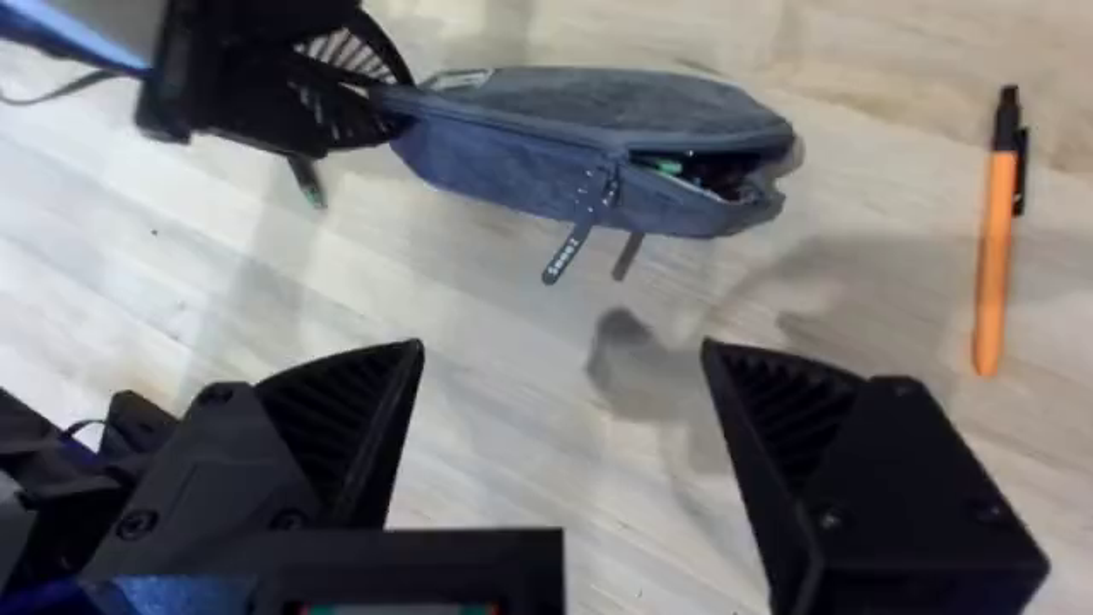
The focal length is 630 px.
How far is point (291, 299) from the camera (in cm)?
46.7
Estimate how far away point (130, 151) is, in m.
0.516
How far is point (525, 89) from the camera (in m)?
0.315
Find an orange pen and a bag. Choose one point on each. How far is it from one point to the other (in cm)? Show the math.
Orange pen: at (994, 231), depth ≈ 30.9 cm
Bag: at (581, 144), depth ≈ 29.2 cm
Gap across the image ≈ 20.9 cm
Depth gap = 30.9 - 29.2 = 1.7 cm
Straight-line distance = sqrt(gap across the image^2 + depth gap^2) = sqrt(20.9^2 + 1.7^2) = 21.0 cm
